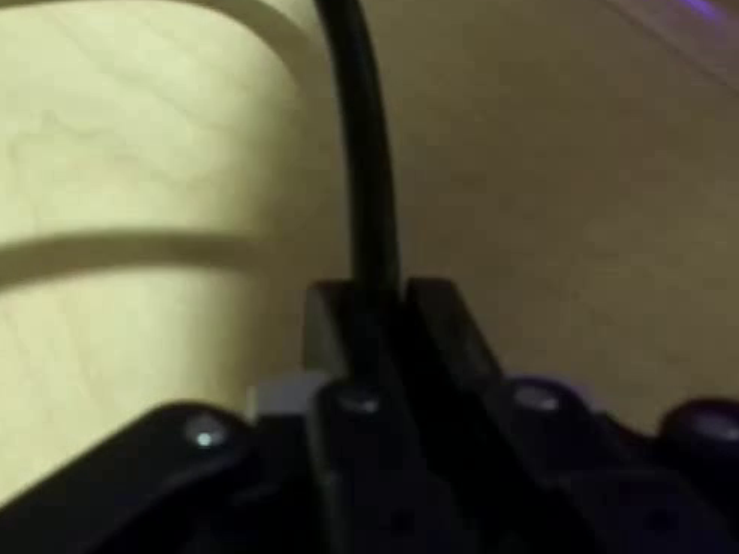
For this image, is the camera closer to the spot at column 277, row 395 or not, when compared with the spot at column 238, row 442?
A: Yes B: No
B
closer to camera: the spot at column 214, row 307 or the spot at column 379, row 548?
A: the spot at column 379, row 548 B: the spot at column 214, row 307
A
Depth to the spot at column 473, row 356, please.
A: 149mm B: 469mm C: 84mm D: 264mm
A
Could you estimate how far the spot at column 307, row 114 is from the camera?
A: 219mm B: 405mm C: 118mm D: 752mm
A
How far do you reckon the spot at column 523, row 62 is from the spot at column 277, row 395?
A: 192mm B: 106mm
B
Give me the depth of the spot at column 523, row 62.
A: 221mm B: 59mm C: 114mm
A
how far is it the spot at column 379, row 548 to the spot at column 473, row 356
A: 26mm B: 55mm
B
